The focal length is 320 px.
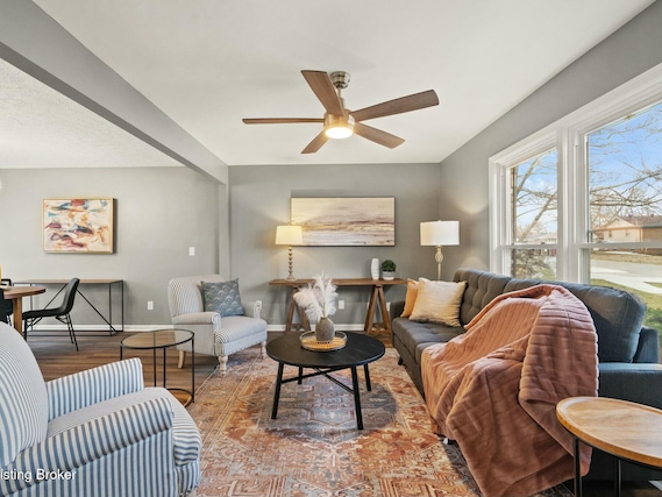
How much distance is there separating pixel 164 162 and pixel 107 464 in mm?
4044

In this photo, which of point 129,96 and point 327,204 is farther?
point 327,204

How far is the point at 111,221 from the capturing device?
4.41m

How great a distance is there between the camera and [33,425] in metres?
1.03

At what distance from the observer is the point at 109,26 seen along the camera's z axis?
165 centimetres

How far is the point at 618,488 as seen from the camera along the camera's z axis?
110 centimetres

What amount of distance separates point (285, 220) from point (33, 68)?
10.2 feet

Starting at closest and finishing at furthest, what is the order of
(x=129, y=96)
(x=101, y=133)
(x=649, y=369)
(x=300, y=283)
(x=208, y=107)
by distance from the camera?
(x=649, y=369), (x=129, y=96), (x=208, y=107), (x=101, y=133), (x=300, y=283)

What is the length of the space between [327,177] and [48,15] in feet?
10.6

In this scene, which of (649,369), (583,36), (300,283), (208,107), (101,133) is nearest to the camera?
(649,369)

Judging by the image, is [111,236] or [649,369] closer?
[649,369]

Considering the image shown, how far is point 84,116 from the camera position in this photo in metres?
2.82

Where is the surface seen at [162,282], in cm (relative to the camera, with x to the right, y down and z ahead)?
(-241, 48, 448)

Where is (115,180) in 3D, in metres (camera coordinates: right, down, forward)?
(-3.06, -0.96, 4.44)

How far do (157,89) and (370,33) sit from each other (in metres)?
1.59

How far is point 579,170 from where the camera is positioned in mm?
2257

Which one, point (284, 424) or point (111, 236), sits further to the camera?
point (111, 236)

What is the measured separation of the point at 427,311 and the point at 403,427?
113 centimetres

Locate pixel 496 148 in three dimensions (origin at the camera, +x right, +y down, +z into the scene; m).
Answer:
(1.55, -0.95, 3.12)

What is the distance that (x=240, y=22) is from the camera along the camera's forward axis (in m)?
1.67

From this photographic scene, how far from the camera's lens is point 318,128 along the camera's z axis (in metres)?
3.20

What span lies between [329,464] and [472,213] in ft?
9.57

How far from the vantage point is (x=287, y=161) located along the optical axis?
4.32m
